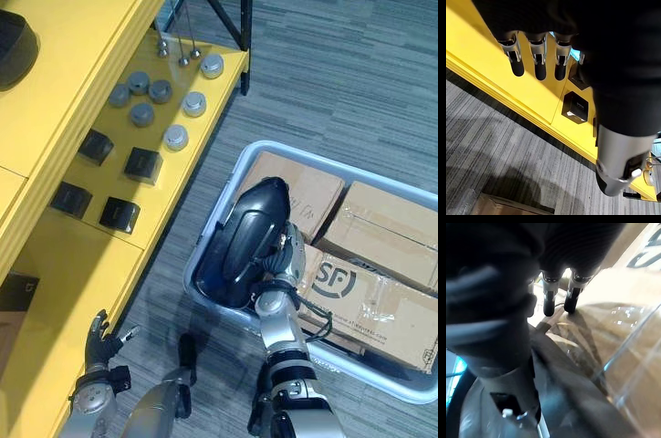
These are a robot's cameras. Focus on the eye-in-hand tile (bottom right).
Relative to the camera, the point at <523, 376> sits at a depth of 2.9 in.
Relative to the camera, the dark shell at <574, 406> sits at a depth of 3.6 in.
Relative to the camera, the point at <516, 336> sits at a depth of 2.5 in.
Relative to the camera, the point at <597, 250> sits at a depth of 2.8 in.
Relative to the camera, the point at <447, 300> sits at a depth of 1.8 in.
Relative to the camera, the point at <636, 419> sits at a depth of 4.0 in.
